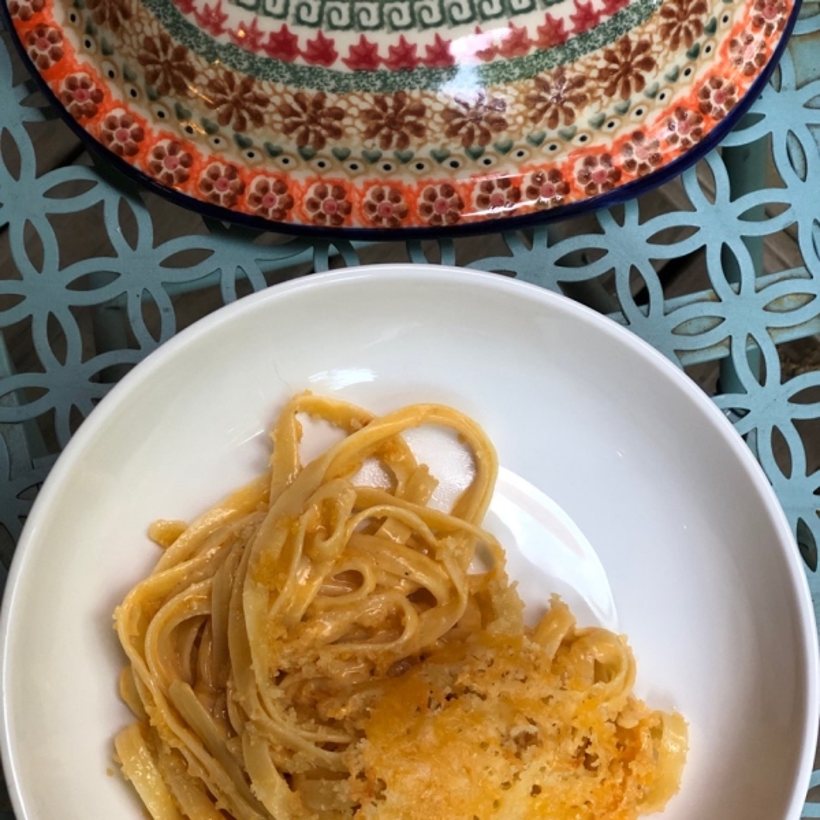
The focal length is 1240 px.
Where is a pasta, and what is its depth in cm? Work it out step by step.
Location: (373, 656)
Endpoints: (131, 591), (685, 742)
Apparent span = sqrt((685 - 131)^2 + (742 - 591)^2) = 574 px
Physical span: about 15.0 cm
Distance from the camera = focal length * physical span / apparent span = 1240 * 15.0 / 574 = 32.4 cm
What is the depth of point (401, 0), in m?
0.33
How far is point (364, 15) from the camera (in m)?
0.33
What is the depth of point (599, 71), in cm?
33.1
